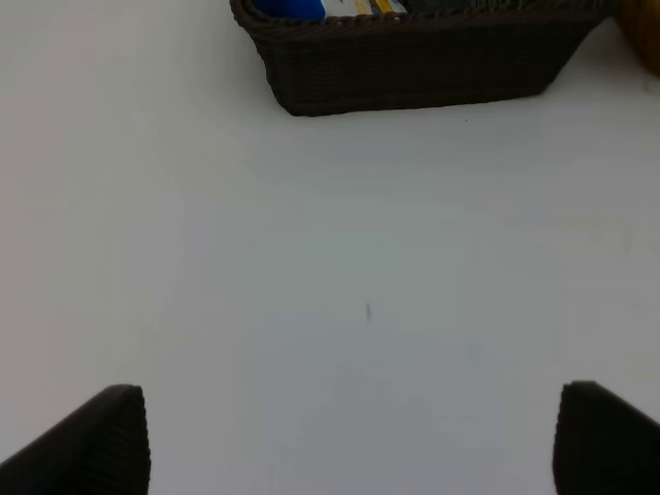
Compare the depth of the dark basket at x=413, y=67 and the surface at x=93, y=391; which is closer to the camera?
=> The surface at x=93, y=391.
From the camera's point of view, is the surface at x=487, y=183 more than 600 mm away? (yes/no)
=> No.
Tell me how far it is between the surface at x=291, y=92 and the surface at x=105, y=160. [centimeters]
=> About 15.2 cm.
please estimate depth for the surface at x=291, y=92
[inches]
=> About 19.3 in.
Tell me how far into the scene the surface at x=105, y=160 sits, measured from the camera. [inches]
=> About 18.9 in.
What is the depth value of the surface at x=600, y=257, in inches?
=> About 17.7 in.
